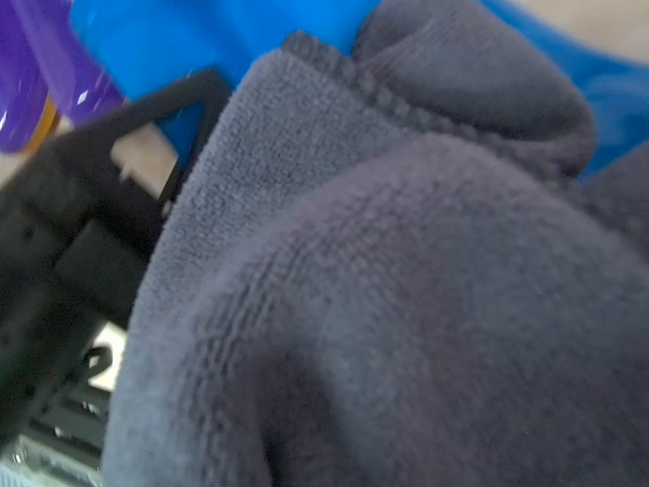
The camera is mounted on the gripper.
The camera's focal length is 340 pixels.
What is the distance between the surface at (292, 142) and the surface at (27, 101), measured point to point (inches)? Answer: 10.7
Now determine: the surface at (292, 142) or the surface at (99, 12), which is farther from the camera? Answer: surface at (99, 12)
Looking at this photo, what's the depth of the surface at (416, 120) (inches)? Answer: 3.3
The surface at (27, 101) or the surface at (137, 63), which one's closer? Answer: surface at (137, 63)
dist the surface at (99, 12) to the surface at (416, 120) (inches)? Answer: 5.5
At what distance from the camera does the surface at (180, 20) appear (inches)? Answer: 5.6
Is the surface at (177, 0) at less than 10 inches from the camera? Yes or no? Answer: Yes.
